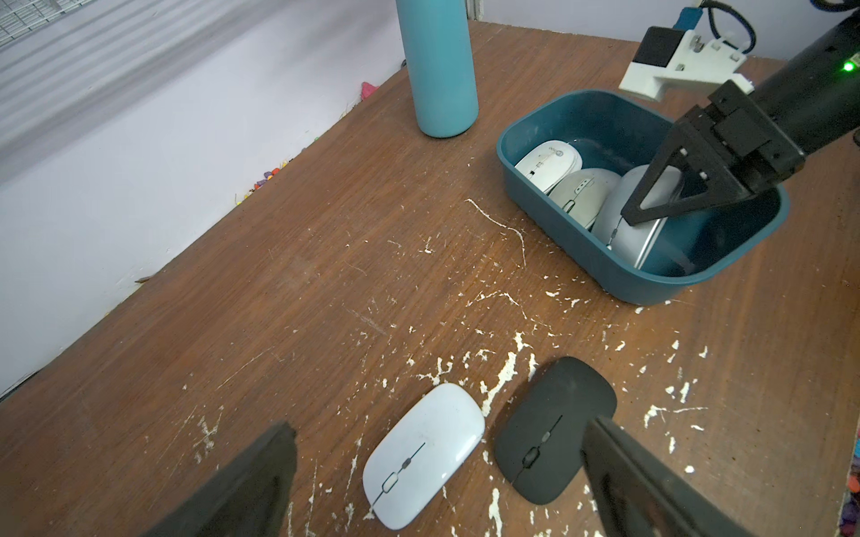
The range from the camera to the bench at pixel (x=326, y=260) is 394 millimetres.
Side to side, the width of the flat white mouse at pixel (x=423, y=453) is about 57 millimetres.
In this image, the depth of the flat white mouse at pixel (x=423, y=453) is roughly 241 millimetres.
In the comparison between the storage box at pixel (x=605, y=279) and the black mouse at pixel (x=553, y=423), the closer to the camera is the black mouse.
